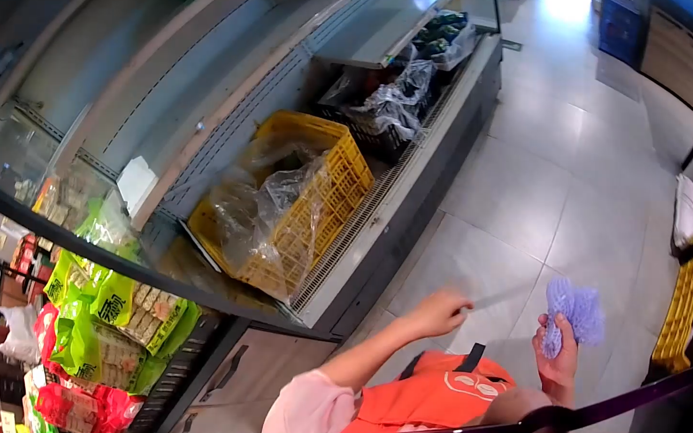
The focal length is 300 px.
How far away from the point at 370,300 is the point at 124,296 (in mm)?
1088

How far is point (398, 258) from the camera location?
4.698ft

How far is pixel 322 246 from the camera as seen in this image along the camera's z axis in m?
1.108

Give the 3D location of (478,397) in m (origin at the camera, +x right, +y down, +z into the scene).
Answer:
(0.150, 0.193, 0.255)

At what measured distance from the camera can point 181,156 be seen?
0.615 meters

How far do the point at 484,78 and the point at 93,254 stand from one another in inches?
72.35

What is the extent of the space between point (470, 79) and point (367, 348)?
4.465 feet

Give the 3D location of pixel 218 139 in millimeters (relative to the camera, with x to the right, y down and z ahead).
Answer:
(-483, -302, 1028)

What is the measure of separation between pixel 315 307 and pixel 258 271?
0.265 metres

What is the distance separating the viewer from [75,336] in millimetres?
425

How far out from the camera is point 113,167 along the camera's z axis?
76.1cm

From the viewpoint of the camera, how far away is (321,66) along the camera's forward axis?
1.207 m

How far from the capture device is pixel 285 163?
1115mm

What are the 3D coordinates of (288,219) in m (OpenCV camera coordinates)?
(-0.171, 0.008, 0.863)

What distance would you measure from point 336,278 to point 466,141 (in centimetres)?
110.2

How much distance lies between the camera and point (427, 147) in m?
1.175

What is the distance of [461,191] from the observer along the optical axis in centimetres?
163.2
